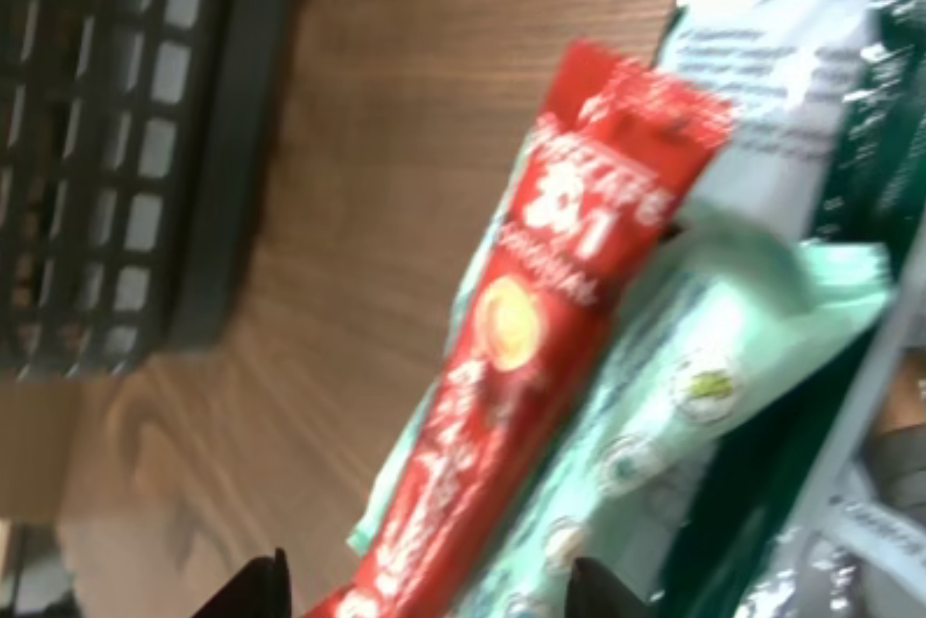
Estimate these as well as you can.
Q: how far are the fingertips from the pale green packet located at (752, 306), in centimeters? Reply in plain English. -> Approximately 7.1 cm.
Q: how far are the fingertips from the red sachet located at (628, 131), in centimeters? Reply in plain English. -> Approximately 7.9 cm.
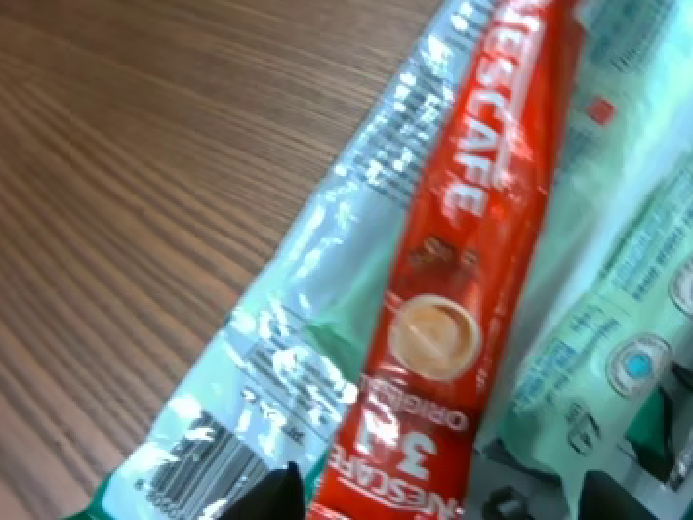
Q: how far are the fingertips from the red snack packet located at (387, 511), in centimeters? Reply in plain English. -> Approximately 3.5 cm.
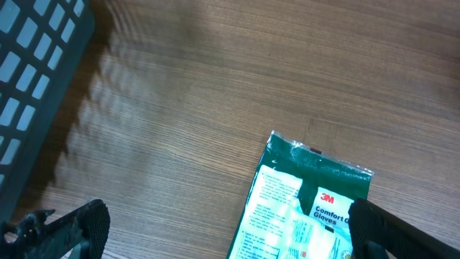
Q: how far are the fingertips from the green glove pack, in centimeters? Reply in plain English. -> Approximately 20.3 cm.
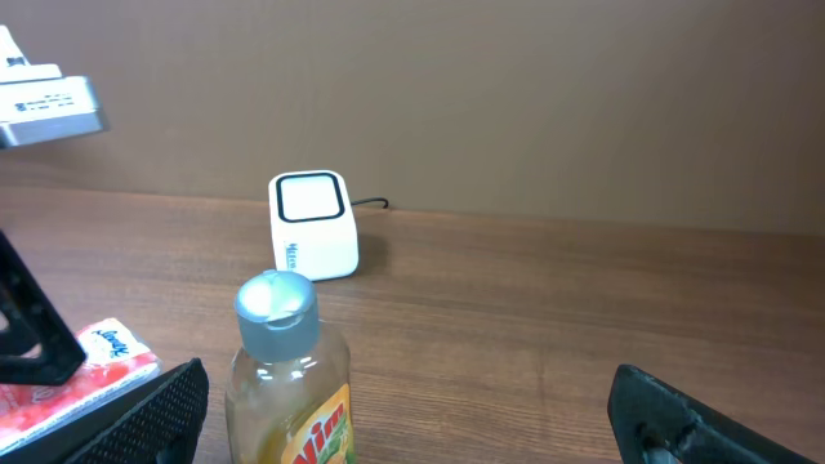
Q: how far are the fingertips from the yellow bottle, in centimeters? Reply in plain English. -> Approximately 8.6 cm.
